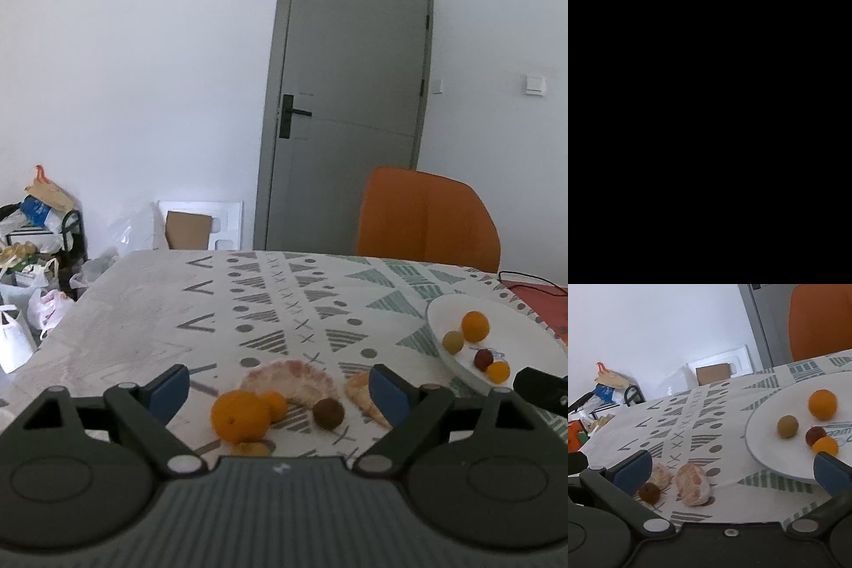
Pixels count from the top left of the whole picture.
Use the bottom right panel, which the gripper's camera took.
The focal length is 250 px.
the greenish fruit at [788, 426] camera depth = 29.1 centimetres
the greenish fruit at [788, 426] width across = 2.6 centimetres
